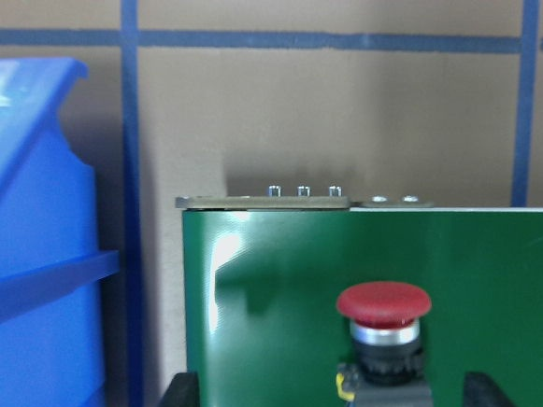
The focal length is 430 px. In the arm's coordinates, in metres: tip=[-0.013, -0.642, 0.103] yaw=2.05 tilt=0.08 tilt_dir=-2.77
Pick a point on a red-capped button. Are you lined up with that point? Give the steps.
Red-capped button: pixel (375, 303)
Where the gripper would land: (327, 341)
Gap right in the image ≈ 0.022 m
Gap up in the image ≈ 0.020 m
Image right, in the arm's axes = (cos(yaw), sin(yaw)) = (cos(2.05), sin(2.05)) = (-0.461, 0.887)
Image up, in the arm's axes = (-sin(yaw), cos(yaw)) = (-0.887, -0.461)
Move = gap right × image right + gap up × image up = 0.022 × (-0.461, 0.887) + 0.020 × (-0.887, -0.461) = (-0.028, 0.010) m
Goal = tip + move = (-0.013, -0.642) + (-0.028, 0.010) = (-0.041, -0.632) m
Distance to move = √((-0.028)² + 0.010²) = 0.030 m
Lined up (within 0.02 m)? 0.030 ≥ 0.02, so no
